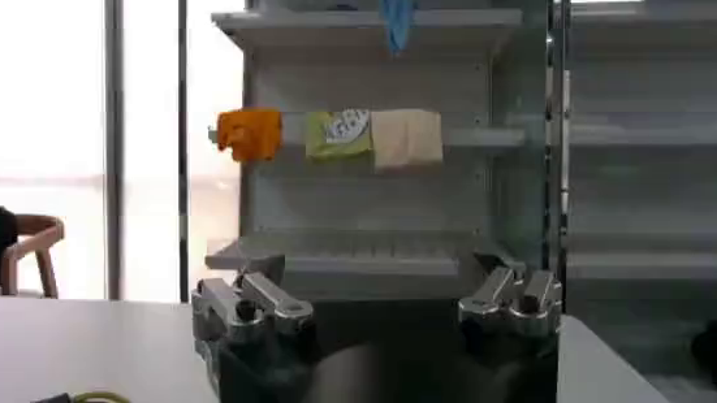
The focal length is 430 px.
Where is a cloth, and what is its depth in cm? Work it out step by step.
Location: (405, 128)
Edge pixels: (372, 140), (439, 135)
Apparent span = √((439 − 372)² + (140 − 135)²) = 67 px
Real span ≈ 18.6 cm
Depth = focal length × real span ÷ apparent span = 430 × 18.6 ÷ 67 = 119.4 cm
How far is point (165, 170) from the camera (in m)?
1.876
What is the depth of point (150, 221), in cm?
189.2
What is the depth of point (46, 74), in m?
1.942
